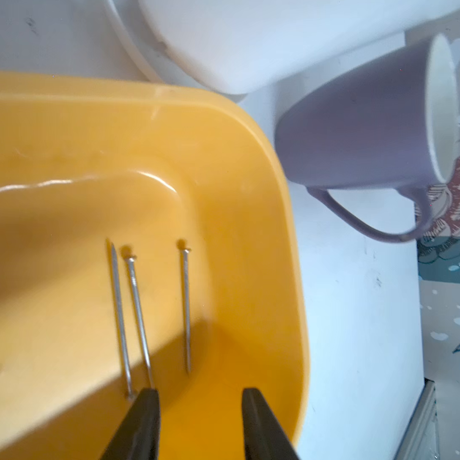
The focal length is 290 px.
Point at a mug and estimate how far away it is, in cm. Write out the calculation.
Pixel: (367, 132)
Endpoints: (351, 70), (418, 236)
Apparent size = √((418 - 351)² + (236 - 70)²) = 179 px
Actual size ≈ 11.2 cm
Distance from the camera = focal length × actual size / apparent size = 290 × 11.2 / 179 = 18.1 cm
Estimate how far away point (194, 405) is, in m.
0.17
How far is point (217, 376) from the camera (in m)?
0.18
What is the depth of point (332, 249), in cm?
30.2
